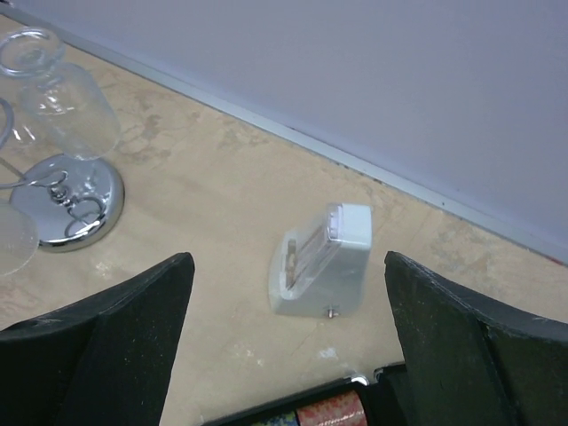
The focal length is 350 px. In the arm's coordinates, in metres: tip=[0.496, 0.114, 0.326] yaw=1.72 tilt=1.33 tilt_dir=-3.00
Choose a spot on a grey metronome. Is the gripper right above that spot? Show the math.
Grey metronome: at (322, 262)
Going straight down, the gripper lands at: (278, 342)
Error right in the picture: about 0.034 m
Error up in the picture: about 0.046 m
Picture right, in the arm's axes = (cos(yaw), sin(yaw)) = (cos(1.72), sin(1.72)) = (-0.149, 0.989)
Picture up, in the arm's axes = (-sin(yaw), cos(yaw)) = (-0.989, -0.149)
Move = error right * picture right + error up * picture up = 0.034 * (-0.149, 0.989) + 0.046 * (-0.989, -0.149) = (-0.051, 0.027) m
Goal = tip + move = (0.496, 0.114) + (-0.051, 0.027) = (0.445, 0.141) m
Distance to move = sqrt((-0.051)^2 + 0.027^2) = 0.058 m
Lined up (within 0.02 m)? 0.058 >= 0.02, so no
